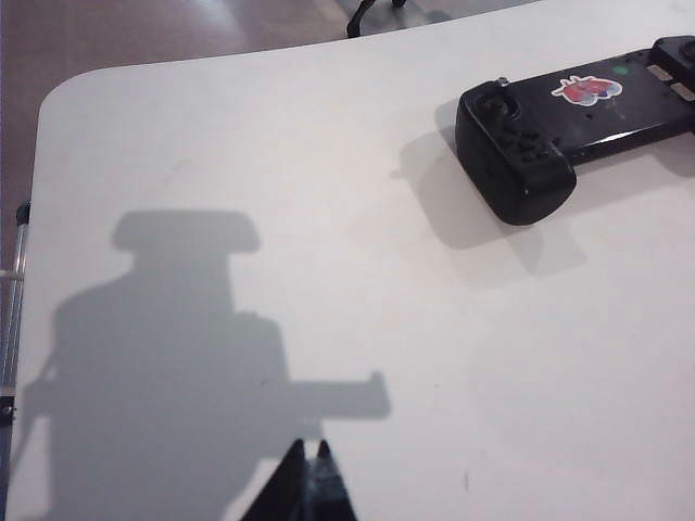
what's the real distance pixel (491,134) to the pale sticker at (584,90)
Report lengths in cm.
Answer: about 9.5 cm
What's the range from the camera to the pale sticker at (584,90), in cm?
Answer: about 35.8 cm
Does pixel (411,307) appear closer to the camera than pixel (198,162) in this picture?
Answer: yep
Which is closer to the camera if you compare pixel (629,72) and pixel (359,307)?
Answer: pixel (359,307)
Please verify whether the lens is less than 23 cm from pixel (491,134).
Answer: nope
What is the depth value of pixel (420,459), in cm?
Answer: about 24.6 cm
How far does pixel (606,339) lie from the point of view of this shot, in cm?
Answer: about 28.0 cm
